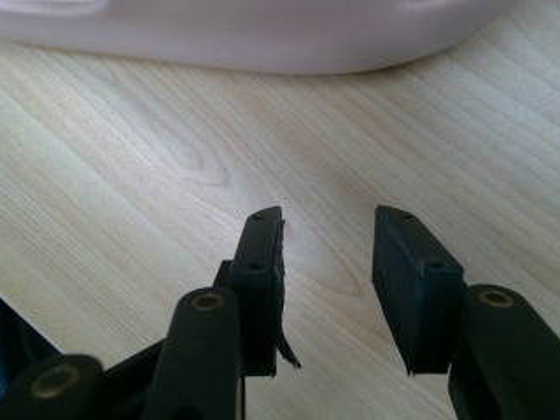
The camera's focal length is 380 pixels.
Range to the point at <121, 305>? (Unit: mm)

184

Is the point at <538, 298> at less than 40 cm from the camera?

Yes

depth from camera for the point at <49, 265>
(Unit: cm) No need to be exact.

19

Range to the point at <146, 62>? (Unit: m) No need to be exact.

0.17

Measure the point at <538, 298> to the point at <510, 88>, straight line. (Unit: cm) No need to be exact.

9

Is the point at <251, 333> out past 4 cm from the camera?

Yes

